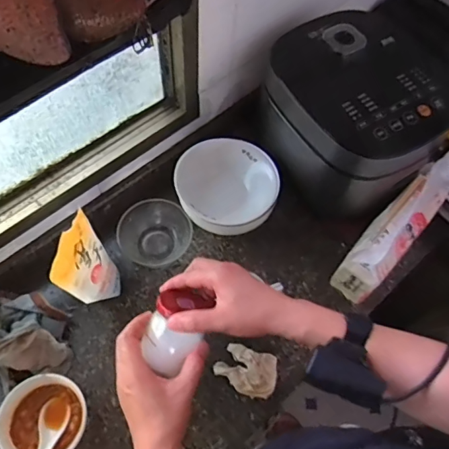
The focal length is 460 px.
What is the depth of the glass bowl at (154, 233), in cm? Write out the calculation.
Edge pixels: (116, 232), (193, 232)
Actual size ≈ 13.3 cm
Size in pixels = 193 - 116 = 77 px
Distance = focal length × actual size / size in pixels = 460 × 13.3 / 77 = 79.5 cm
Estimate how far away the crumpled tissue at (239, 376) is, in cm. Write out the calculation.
Edge pixels: (212, 365), (276, 386)
Actual size ≈ 10.3 cm
Size in pixels = √((276 - 212)² + (386 - 365)²) = 67 px
Distance = focal length × actual size / size in pixels = 460 × 10.3 / 67 = 70.7 cm
